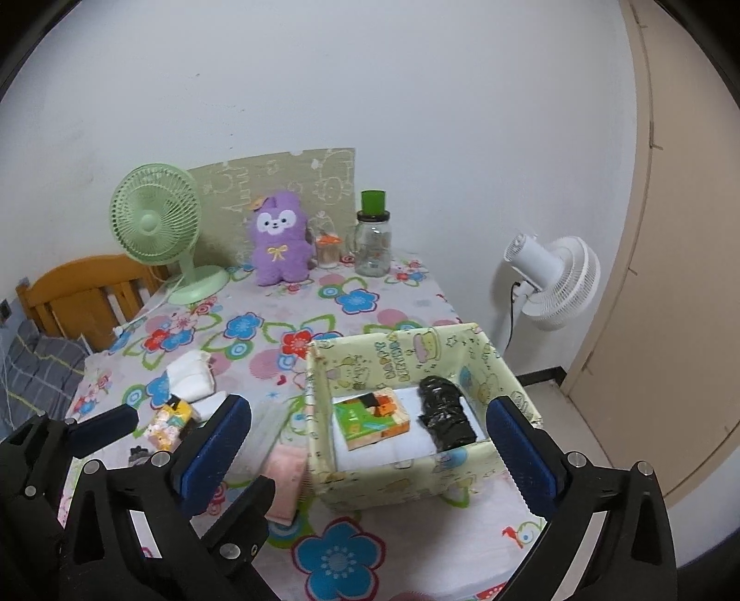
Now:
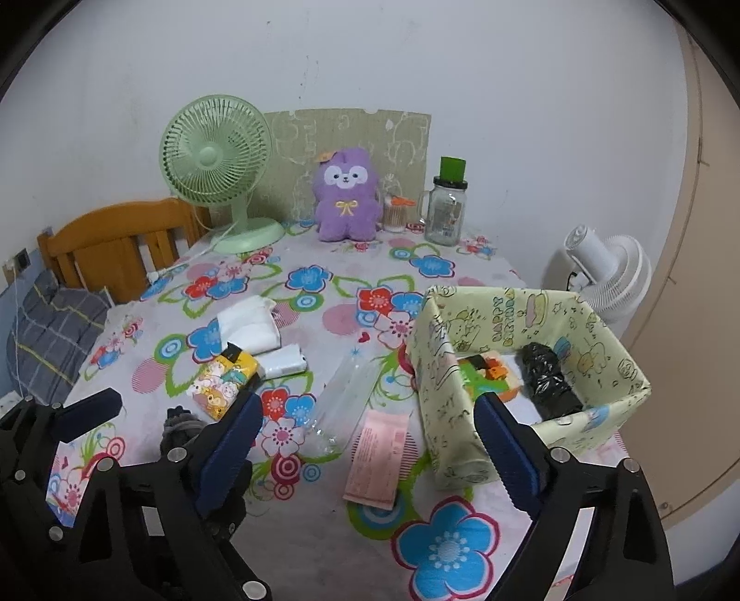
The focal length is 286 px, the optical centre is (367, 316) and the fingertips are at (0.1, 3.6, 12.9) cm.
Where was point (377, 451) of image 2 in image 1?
[279, 479]
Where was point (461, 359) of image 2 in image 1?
[352, 399]
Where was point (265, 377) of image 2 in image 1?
[200, 419]
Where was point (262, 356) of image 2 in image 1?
[198, 403]
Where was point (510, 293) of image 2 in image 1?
[393, 336]
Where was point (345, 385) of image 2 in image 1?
[258, 424]
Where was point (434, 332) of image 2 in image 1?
[308, 384]
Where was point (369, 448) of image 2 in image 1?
[274, 476]
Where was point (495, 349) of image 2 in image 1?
[390, 385]
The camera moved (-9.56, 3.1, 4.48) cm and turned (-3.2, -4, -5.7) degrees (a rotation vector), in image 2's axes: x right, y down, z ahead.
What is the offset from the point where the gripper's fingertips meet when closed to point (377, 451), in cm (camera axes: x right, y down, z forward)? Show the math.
In image 1: (279, 479)
Lens distortion: too large to triangulate
Depth by eye ≈ 22.0 cm
Right of the camera ≈ 0.8 cm
Down from the camera ≈ 11.3 cm
Offset = (right, down, depth) − fingertips = (0.8, 11.3, 22.0) − (0.1, 3.6, 12.9) = (0.7, 7.7, 9.1) cm
Would the fingertips close on that exact spot? no
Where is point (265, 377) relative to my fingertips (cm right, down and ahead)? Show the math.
In image 1: (200, 419)
Lens distortion: too large to triangulate
Depth by eye ≈ 27.9 cm
Right of the camera ≈ -10.7 cm
Down from the camera ≈ 6.3 cm
Offset = (right, down, depth) − fingertips = (-10.7, 6.3, 27.9) − (0.1, 3.6, 12.9) = (-10.8, 2.7, 15.0) cm
Would the fingertips close on that exact spot? no
